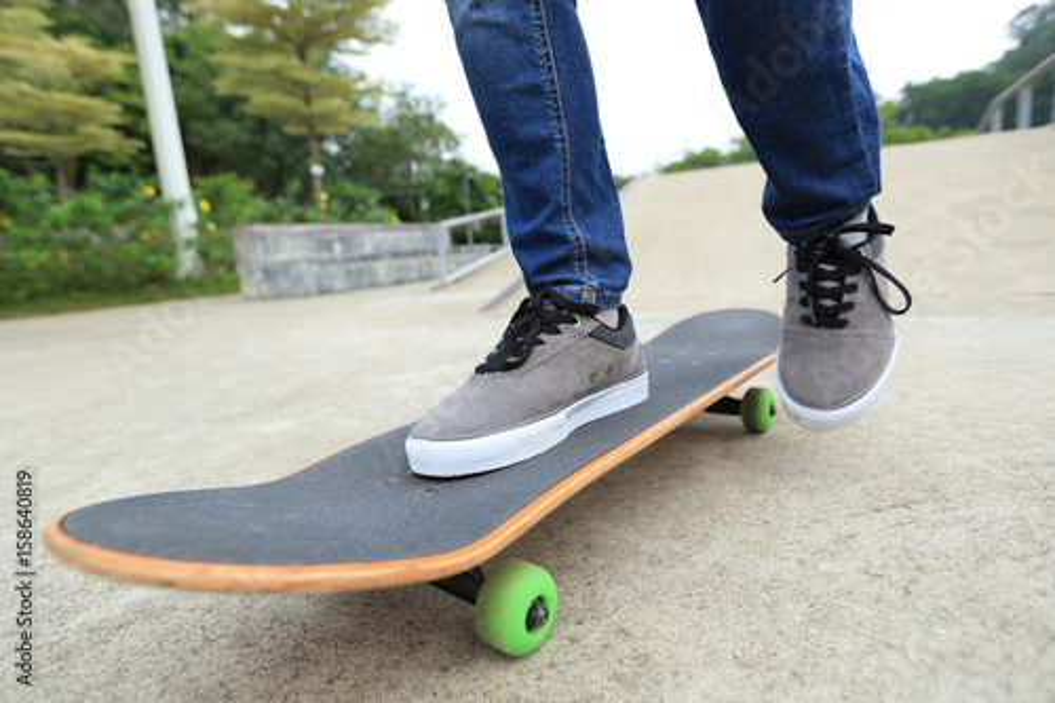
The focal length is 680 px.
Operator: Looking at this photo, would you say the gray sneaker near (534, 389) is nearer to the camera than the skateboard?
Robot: nope
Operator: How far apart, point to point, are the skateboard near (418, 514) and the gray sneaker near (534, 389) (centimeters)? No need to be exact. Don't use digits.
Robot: seventeen centimetres
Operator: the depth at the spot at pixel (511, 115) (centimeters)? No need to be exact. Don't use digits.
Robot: sixty-five centimetres
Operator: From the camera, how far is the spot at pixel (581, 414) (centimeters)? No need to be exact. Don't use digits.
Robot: sixty-eight centimetres
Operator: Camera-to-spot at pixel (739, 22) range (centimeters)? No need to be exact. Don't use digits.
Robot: sixty-six centimetres
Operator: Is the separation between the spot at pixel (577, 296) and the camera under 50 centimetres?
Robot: nope
